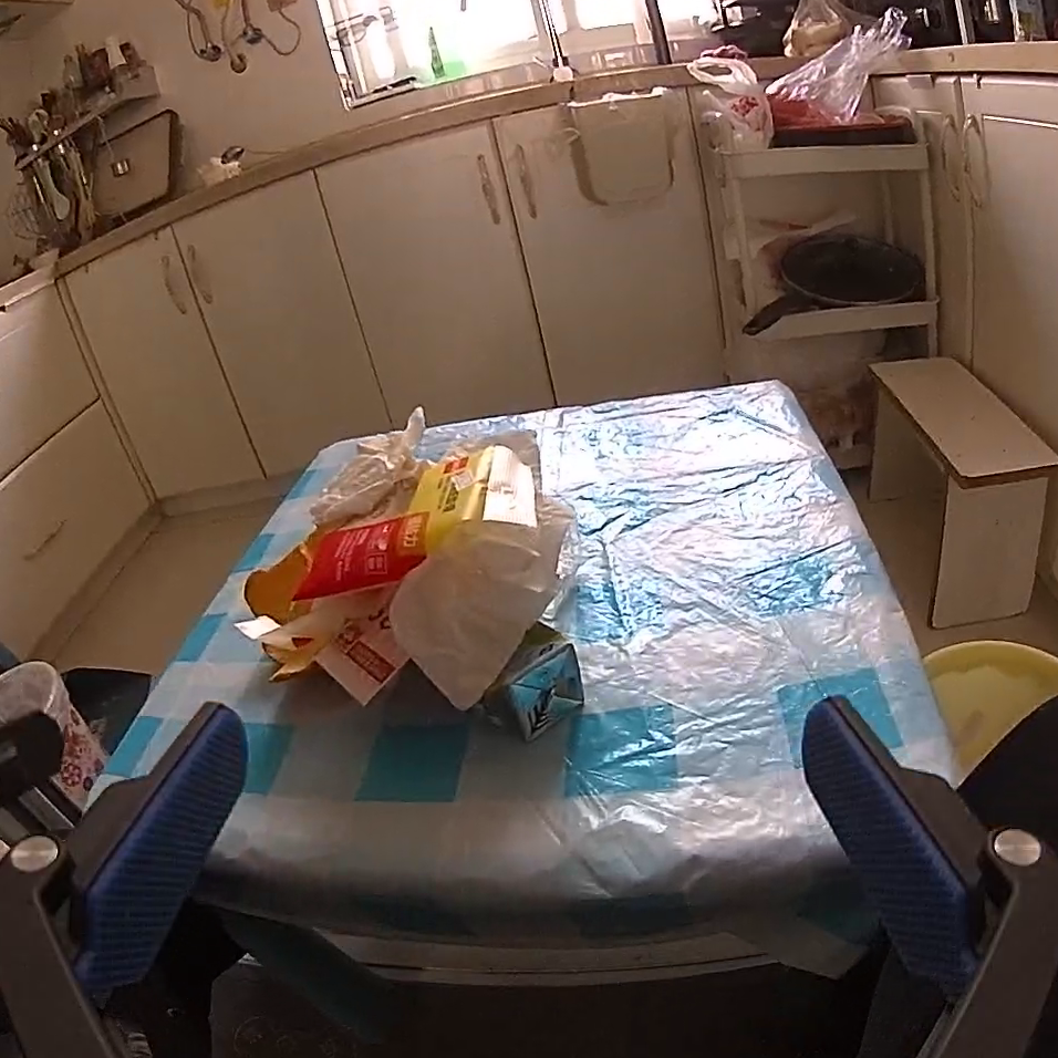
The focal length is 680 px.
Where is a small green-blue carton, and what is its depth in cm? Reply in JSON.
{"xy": [537, 697], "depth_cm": 33.2}
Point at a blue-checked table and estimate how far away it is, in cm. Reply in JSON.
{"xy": [725, 576], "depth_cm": 41.5}
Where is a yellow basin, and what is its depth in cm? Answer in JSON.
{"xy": [1002, 686], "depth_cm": 49.9}
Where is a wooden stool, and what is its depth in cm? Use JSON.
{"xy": [968, 476], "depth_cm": 69.6}
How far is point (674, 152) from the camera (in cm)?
108.1
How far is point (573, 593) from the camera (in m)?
0.43
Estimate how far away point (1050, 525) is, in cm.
73.4
